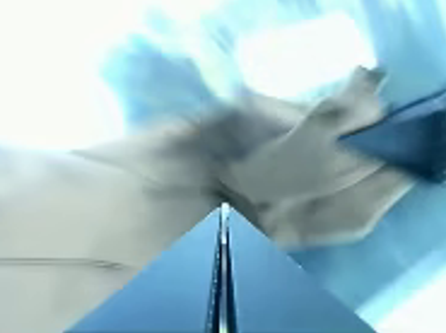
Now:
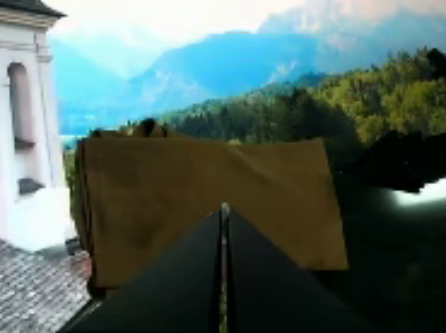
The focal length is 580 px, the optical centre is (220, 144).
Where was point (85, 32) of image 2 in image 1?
out of view
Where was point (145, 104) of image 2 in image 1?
out of view
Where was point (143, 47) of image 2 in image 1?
out of view
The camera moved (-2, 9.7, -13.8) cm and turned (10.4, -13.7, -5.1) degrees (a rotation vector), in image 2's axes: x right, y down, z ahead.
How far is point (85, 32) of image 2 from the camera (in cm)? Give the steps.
Match in image 1: out of view, so can't triangulate
Depth by eye ≈ 71.3 cm
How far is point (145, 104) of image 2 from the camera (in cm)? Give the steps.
Match in image 1: out of view, so can't triangulate
Depth by eye ≈ 71.3 cm
